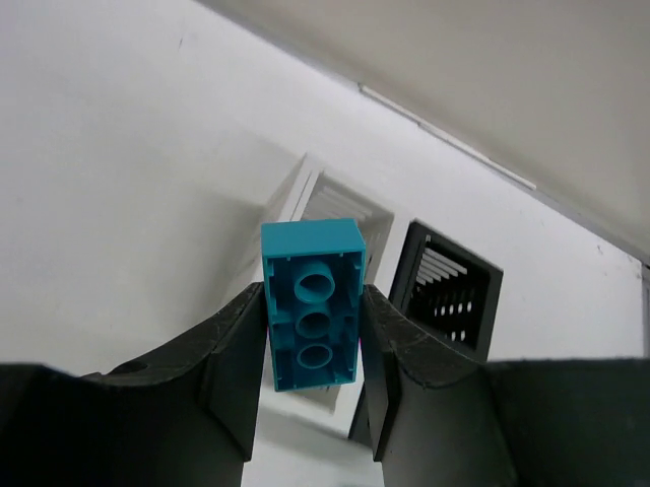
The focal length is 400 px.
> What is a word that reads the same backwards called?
A word that reads the same backwards is called a palindrome.
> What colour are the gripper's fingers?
The gripper's fingers are black.
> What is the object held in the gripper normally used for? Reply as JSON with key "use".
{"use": "building things by snapping bricks together"}
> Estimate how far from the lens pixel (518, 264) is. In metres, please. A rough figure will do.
0.57 m
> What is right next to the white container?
a black container
